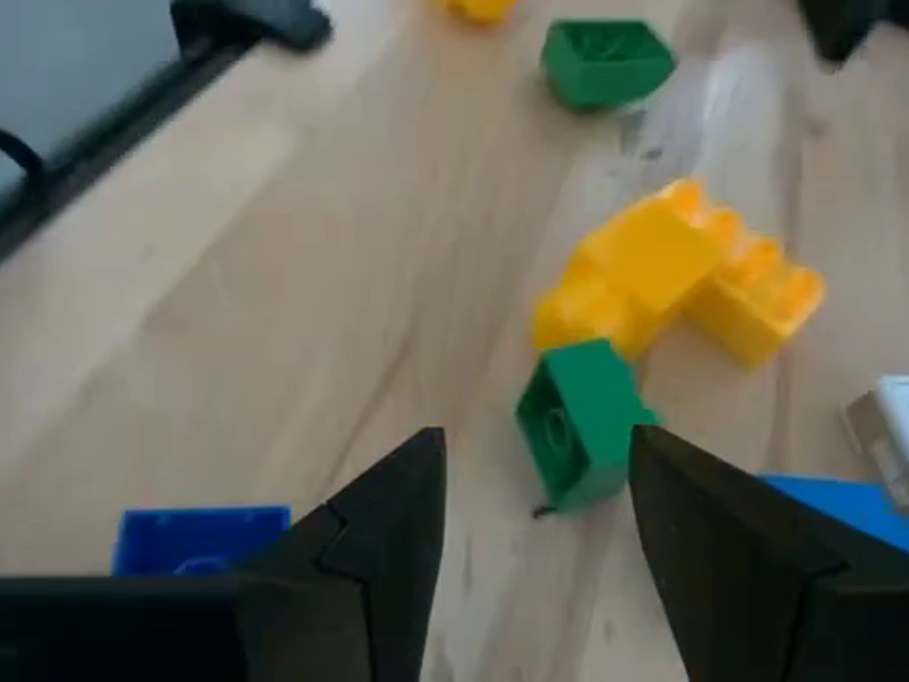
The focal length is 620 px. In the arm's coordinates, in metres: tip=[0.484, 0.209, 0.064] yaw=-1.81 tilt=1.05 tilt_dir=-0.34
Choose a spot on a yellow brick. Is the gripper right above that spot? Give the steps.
Yellow brick: at (678, 275)
Going straight down, the gripper lands at: (484, 554)
Offset right in the picture ≈ 0.050 m
Offset up in the picture ≈ 0.071 m
Picture right, in the arm's axes = (cos(yaw), sin(yaw)) = (cos(-1.81), sin(-1.81)) = (-0.237, -0.972)
Picture up, in the arm's axes = (-sin(yaw), cos(yaw)) = (0.972, -0.237)
Move = offset right * picture right + offset up * picture up = 0.050 * (-0.237, -0.972) + 0.071 * (0.972, -0.237) = (0.057, -0.065) m
New position = tip + move = (0.484, 0.209) + (0.057, -0.065) = (0.541, 0.144) m
Length of the move = sqrt(0.057^2 + (-0.065)^2) = 0.086 m
Lined up (within 0.02 m)? 0.086 >= 0.02, so no
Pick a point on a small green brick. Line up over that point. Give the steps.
Small green brick: at (578, 427)
Going straight down, the gripper lands at: (484, 554)
Offset right in the picture ≈ 0.016 m
Offset up in the picture ≈ 0.019 m
Picture right, in the arm's axes = (cos(yaw), sin(yaw)) = (cos(-1.81), sin(-1.81)) = (-0.237, -0.972)
Picture up, in the arm's axes = (-sin(yaw), cos(yaw)) = (0.972, -0.237)
Move = offset right * picture right + offset up * picture up = 0.016 * (-0.237, -0.972) + 0.019 * (0.972, -0.237) = (0.015, -0.020) m
New position = tip + move = (0.484, 0.209) + (0.015, -0.020) = (0.499, 0.189) m
Length of the move = sqrt(0.015^2 + (-0.020)^2) = 0.025 m
Lined up before the move (within 0.02 m)? 0.025 >= 0.02, so no
